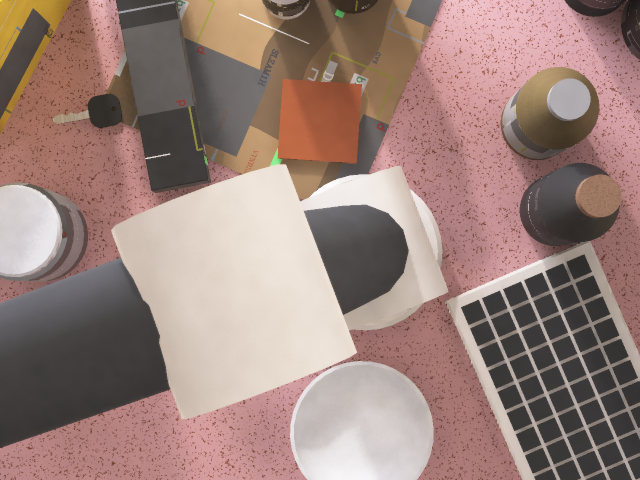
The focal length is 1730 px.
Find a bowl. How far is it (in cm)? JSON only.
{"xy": [361, 425], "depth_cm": 143.4}
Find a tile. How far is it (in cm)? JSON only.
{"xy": [319, 121], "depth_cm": 143.5}
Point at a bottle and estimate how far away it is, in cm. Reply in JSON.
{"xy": [570, 205], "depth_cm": 125.5}
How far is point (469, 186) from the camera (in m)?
1.44
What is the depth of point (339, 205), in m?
1.30
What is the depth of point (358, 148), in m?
1.44
